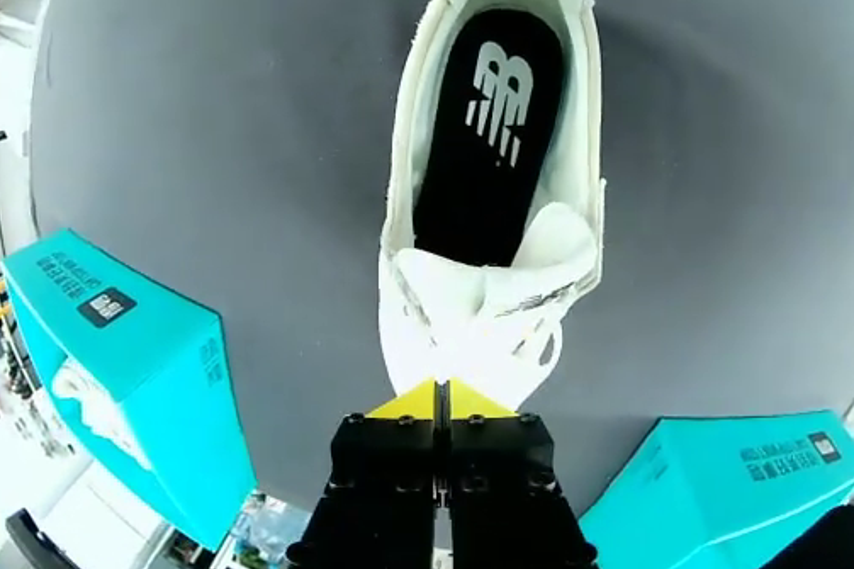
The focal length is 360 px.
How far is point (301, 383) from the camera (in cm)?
29.0
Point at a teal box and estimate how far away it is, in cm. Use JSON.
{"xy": [146, 343], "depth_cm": 21.2}
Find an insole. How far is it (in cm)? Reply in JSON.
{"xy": [501, 90], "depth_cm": 16.3}
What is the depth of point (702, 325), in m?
0.225
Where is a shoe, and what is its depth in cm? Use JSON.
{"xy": [489, 250], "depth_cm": 18.9}
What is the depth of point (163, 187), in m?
0.252
